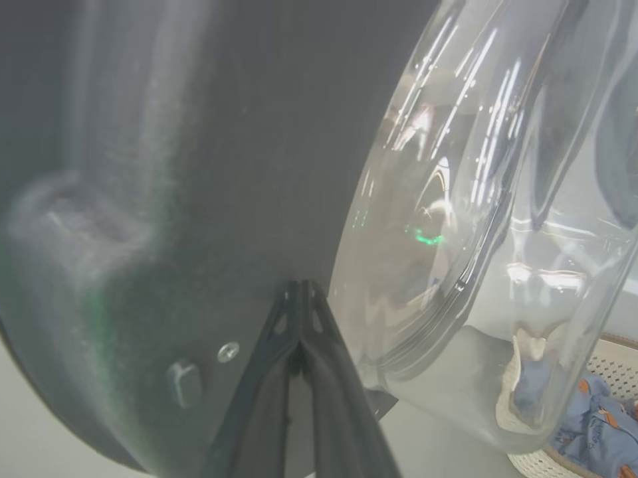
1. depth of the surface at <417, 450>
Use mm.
495 mm.
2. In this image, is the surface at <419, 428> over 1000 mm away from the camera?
no
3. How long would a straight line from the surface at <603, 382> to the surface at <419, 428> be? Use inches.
My estimate is 11.7 in.
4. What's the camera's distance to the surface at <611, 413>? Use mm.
Somewhere near 508 mm.
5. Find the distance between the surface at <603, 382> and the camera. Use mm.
The camera is 519 mm from the surface at <603, 382>.
